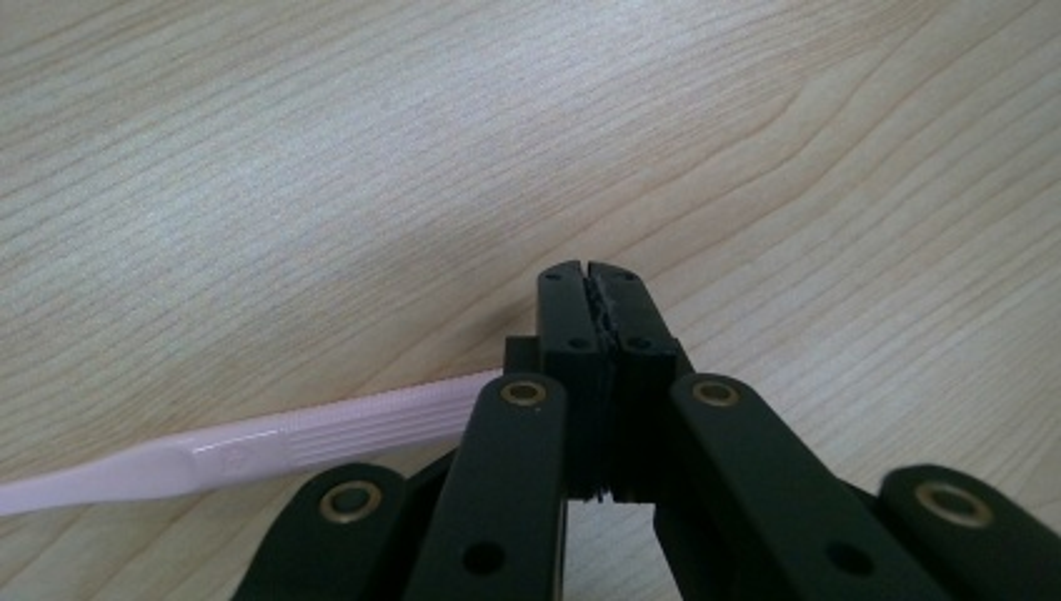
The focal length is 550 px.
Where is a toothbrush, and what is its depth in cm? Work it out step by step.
Position in the image: (306, 439)
Opposite edges: (246, 422), (257, 479)
Apparent size = sqrt((257 - 246)^2 + (479 - 422)^2) = 58 px
True size ≈ 1.2 cm
Depth = focal length * true size / apparent size = 550 * 1.2 / 58 = 11.4 cm
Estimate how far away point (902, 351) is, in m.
0.14
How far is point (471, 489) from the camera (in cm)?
5.7
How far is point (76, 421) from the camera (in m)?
0.11
